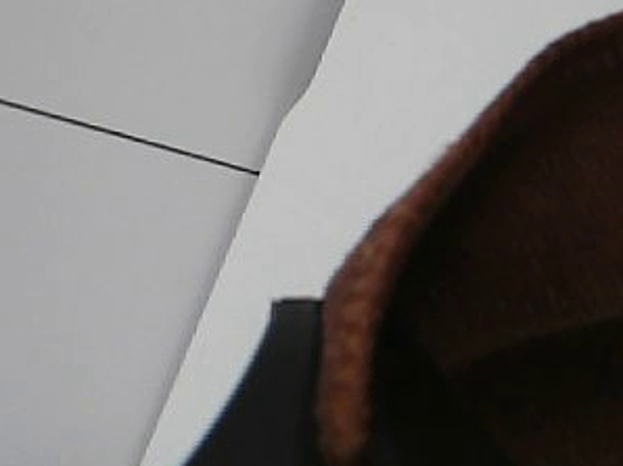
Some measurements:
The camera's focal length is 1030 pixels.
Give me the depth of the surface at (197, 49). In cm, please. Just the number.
80.8

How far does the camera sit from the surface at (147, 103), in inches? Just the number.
32.2

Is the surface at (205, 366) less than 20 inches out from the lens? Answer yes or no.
No.

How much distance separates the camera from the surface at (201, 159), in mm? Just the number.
860

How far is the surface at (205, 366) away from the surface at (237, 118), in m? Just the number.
0.224

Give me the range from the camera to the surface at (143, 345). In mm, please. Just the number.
939

